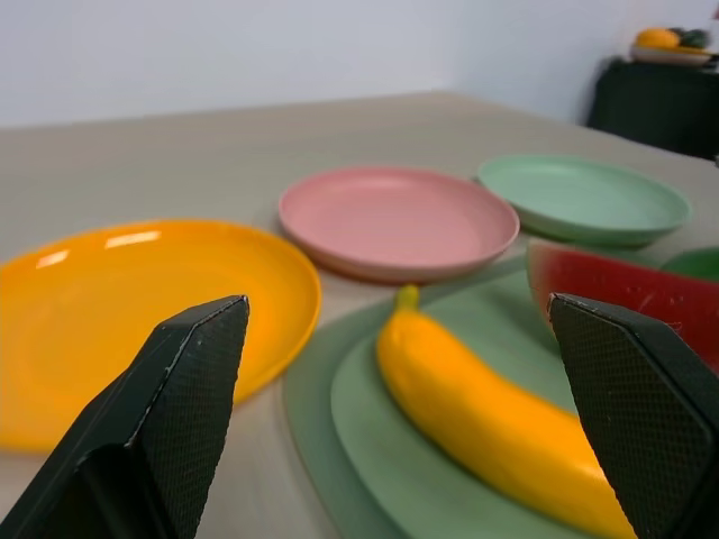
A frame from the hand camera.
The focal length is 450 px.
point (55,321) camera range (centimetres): 23.8
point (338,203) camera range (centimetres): 37.6
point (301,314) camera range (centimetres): 24.3
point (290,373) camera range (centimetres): 21.2
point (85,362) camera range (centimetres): 21.7
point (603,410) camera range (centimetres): 8.0
